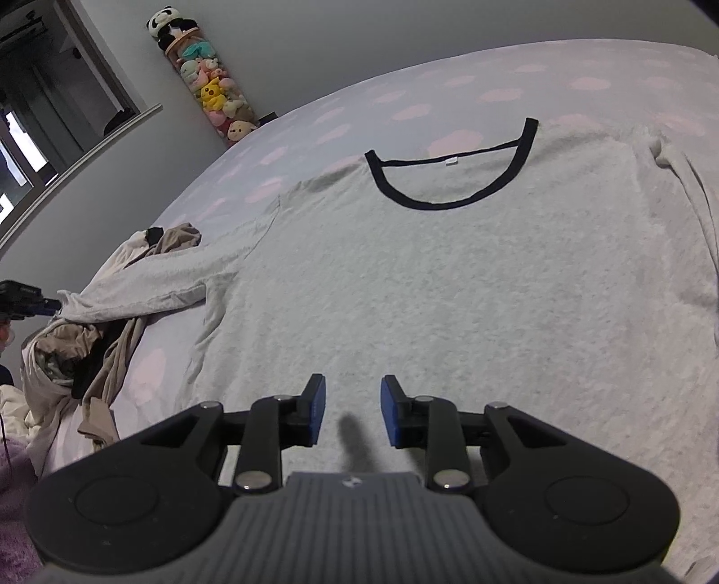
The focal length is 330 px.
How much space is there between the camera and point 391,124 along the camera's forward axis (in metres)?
0.459

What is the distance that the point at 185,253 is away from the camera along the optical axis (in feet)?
1.343

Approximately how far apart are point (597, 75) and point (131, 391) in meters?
0.786

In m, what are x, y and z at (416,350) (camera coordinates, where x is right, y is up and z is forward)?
(0.035, -0.026, 0.185)

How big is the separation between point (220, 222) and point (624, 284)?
0.507 m

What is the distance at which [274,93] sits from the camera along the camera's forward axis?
169.4 centimetres

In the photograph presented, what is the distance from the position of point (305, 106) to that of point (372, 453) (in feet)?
3.539

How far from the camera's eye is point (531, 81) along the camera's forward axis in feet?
1.293

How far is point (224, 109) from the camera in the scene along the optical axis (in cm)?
168.3

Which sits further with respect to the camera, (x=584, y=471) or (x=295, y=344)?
(x=295, y=344)

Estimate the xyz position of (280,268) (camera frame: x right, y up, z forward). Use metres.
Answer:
(-0.068, 0.032, 0.305)

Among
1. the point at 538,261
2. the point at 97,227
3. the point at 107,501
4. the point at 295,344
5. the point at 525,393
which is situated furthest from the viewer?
the point at 97,227

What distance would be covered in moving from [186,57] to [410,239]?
2.084 m

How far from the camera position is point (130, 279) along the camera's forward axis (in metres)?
0.399

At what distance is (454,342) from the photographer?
0.581 ft

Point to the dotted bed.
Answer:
(315, 120)

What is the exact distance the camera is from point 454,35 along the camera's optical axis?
1.156 metres

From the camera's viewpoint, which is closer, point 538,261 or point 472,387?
point 472,387
